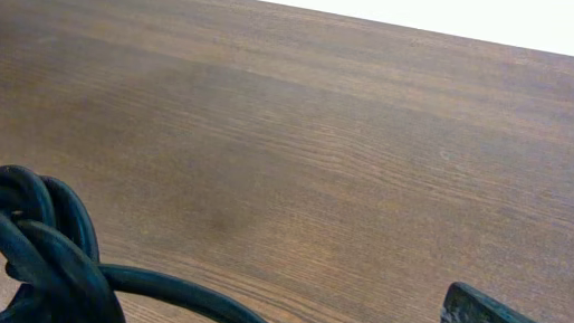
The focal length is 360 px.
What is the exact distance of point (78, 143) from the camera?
387mm

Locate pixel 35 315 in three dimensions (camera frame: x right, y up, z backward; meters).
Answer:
(-0.053, -0.032, -0.071)

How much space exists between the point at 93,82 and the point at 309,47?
0.913 feet

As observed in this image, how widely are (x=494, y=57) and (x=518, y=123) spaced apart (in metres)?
0.105

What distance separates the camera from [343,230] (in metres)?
0.327

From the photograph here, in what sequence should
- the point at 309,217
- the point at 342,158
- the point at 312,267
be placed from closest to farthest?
the point at 312,267 → the point at 309,217 → the point at 342,158

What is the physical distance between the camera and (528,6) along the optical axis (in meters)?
0.430

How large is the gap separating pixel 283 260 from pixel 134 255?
133mm

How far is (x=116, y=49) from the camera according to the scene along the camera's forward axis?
0.479m

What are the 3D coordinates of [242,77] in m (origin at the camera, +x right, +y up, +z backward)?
(-0.054, 0.102, -0.443)

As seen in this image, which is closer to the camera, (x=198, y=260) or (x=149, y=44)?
(x=198, y=260)

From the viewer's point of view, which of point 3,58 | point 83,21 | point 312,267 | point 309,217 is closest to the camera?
point 312,267

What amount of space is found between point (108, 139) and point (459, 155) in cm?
37.0

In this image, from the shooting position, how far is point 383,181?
0.356 metres

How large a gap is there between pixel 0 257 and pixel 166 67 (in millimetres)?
276

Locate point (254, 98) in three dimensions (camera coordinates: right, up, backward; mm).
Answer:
(-39, 72, -422)

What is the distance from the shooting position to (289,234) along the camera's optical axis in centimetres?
32.4

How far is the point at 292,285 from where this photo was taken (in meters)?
0.298

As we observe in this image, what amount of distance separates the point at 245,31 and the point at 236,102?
0.132m

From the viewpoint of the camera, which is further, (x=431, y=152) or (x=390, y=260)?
(x=431, y=152)

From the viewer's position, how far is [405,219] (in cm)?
33.3

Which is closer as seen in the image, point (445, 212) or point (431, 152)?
point (445, 212)

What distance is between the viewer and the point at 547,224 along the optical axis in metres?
0.330
